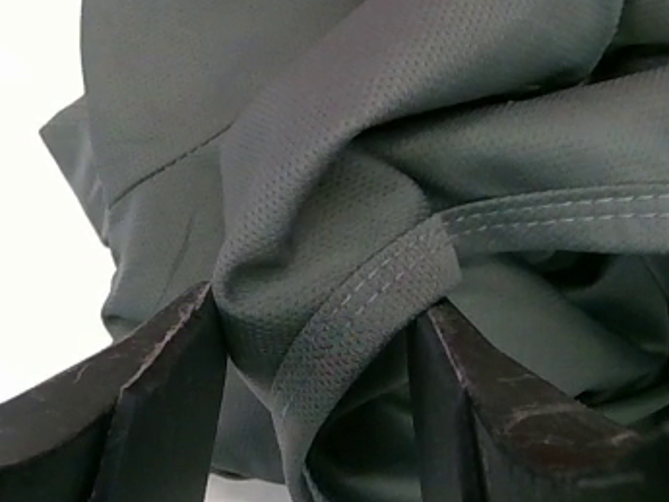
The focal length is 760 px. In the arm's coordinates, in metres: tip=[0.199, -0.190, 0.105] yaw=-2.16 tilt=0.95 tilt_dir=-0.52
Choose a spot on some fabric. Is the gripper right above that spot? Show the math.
Fabric: at (578, 43)
Spot straight below the gripper: (315, 302)
Gap right in the picture ≈ 0.050 m
Gap up in the picture ≈ 0.049 m
Picture right, in the arm's axes = (cos(yaw), sin(yaw)) = (cos(-2.16), sin(-2.16)) = (-0.556, -0.831)
Picture up, in the arm's axes = (-sin(yaw), cos(yaw)) = (0.831, -0.556)
Move = gap right × picture right + gap up × picture up = 0.050 × (-0.556, -0.831) + 0.049 × (0.831, -0.556) = (0.013, -0.069) m
Target = tip + move = (0.199, -0.190) + (0.013, -0.069) = (0.212, -0.259) m
Distance to move = √(0.013² + (-0.069)²) = 0.070 m
Lined up (within 0.02 m)? 0.070 ≥ 0.02, so no
